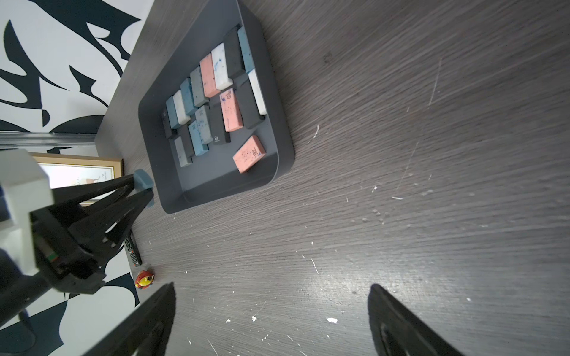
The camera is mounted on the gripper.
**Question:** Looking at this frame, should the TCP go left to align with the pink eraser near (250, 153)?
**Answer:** yep

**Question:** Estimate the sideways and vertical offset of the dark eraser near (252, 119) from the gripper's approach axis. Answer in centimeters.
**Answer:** left by 3.0 centimeters, then up by 4.2 centimeters

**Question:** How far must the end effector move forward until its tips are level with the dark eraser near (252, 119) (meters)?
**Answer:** 0.177 meters

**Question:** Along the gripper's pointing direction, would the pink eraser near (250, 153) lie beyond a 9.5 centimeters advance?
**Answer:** yep

